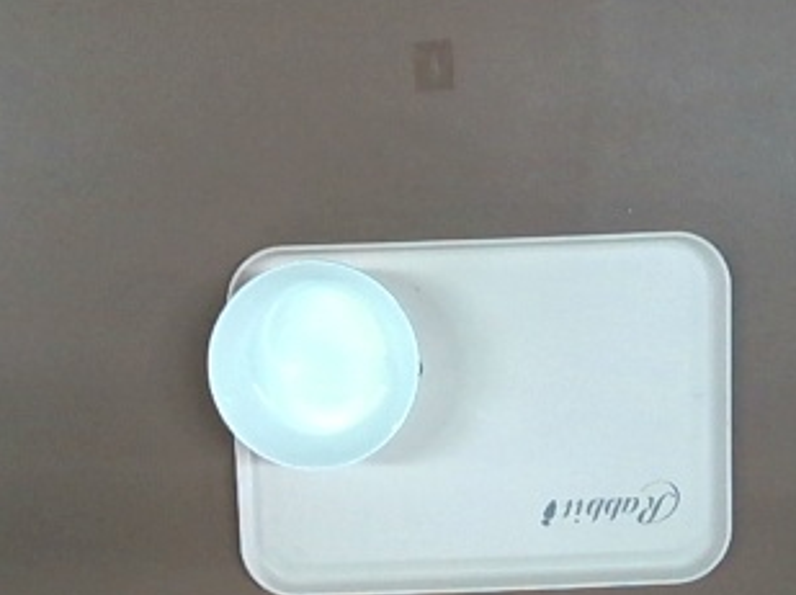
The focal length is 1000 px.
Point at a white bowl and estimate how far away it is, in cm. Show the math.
Position in the image: (315, 354)
Endpoints: (209, 364), (418, 364)
Span in pixels = 418 - 209 = 209 px
Physical span ≈ 12.0 cm
Distance from the camera = focal length × physical span / span in pixels = 1000 × 12.0 / 209 = 57.4 cm
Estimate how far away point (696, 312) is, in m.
0.61
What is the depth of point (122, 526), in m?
0.63
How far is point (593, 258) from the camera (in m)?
0.61
